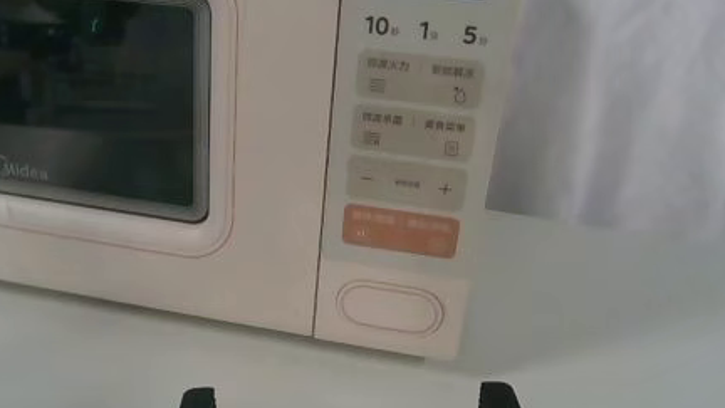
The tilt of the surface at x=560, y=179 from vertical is 2 deg.
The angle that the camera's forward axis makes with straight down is 65 deg.
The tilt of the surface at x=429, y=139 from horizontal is 89 deg.
